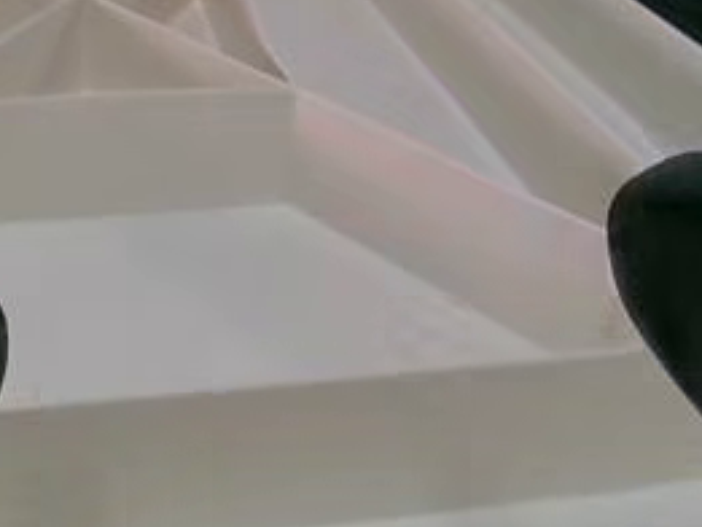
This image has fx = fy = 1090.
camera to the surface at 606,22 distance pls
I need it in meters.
0.323 meters.
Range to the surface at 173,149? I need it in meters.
0.259 meters.
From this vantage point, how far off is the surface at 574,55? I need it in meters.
0.338 meters.
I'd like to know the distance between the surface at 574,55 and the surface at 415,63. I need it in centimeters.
5.8 centimeters.
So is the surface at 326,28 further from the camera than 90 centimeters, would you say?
No.
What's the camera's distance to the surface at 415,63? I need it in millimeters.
372 millimeters.
